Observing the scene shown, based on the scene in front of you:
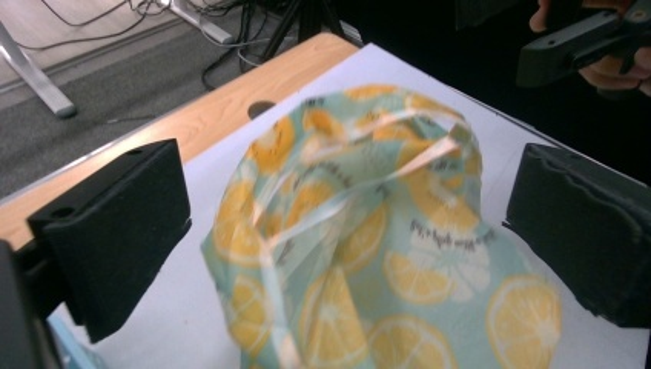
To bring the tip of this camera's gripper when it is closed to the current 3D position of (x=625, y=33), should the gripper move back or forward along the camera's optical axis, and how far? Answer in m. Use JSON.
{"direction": "forward", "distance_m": 0.096}

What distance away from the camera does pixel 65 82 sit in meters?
1.292

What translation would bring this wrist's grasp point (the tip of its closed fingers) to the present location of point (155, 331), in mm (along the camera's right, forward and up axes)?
(-150, 175, -130)

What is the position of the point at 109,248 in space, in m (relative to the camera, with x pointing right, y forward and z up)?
(-0.040, 0.061, -0.012)

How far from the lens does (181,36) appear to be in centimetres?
157.9

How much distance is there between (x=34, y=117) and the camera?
1.169 meters

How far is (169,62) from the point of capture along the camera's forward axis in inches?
57.19

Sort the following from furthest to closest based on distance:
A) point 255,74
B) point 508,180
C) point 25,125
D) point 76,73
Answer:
point 76,73 > point 25,125 > point 255,74 > point 508,180

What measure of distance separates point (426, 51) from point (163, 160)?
1369mm

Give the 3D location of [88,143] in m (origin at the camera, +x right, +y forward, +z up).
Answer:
(-0.815, 1.136, 0.141)

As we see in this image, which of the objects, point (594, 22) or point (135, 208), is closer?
point (135, 208)

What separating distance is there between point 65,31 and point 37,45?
134mm

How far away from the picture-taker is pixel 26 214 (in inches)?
13.64

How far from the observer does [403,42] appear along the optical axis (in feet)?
4.476

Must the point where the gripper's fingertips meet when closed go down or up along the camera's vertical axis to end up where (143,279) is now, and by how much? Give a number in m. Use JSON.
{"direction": "down", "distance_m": 0.025}

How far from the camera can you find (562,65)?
0.217m

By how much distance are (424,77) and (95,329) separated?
1.887ft

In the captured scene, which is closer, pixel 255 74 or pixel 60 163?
pixel 255 74

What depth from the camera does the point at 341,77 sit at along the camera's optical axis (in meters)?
0.532

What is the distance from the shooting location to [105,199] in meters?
0.060

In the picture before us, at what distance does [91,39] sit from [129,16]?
232 mm

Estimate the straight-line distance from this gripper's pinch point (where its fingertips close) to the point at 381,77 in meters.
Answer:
0.475

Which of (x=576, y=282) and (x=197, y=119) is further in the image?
(x=197, y=119)

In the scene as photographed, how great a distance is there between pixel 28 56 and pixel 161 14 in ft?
1.990

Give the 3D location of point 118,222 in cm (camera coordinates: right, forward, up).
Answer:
(-3.9, 6.3, -0.7)

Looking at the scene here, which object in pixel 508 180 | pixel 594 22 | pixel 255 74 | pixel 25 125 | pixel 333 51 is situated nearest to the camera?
pixel 594 22

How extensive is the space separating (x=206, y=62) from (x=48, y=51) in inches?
24.59
